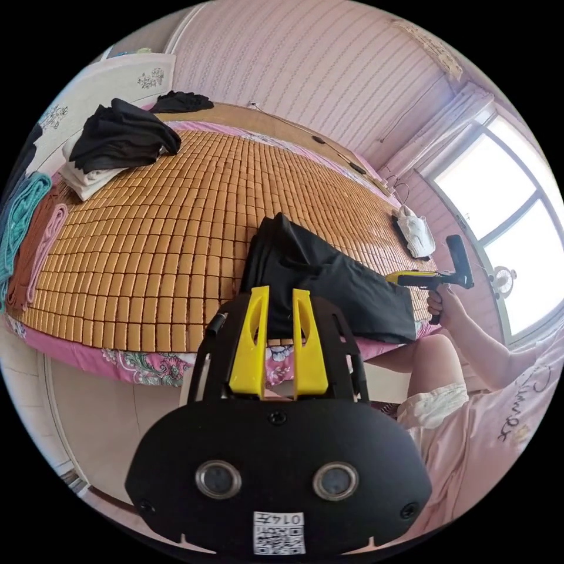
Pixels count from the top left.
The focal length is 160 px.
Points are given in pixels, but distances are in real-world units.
Input: What is the direct line distance between the spot at [160, 333] and the spot at [351, 184]?
Output: 105.5 centimetres
Input: What is the direct line distance between the spot at [295, 153] and the spot at [288, 244]?
Output: 71.0 centimetres
Input: What is the direct line distance between the spot at [349, 188] and the spot at [299, 392]?
Output: 95.4 centimetres
Input: Find out if the spot at [288, 244] is farther than 80 centimetres from the camera
Output: nope
Input: How far is the spot at [295, 153] from me, looking through this camera?
Output: 70.1 centimetres
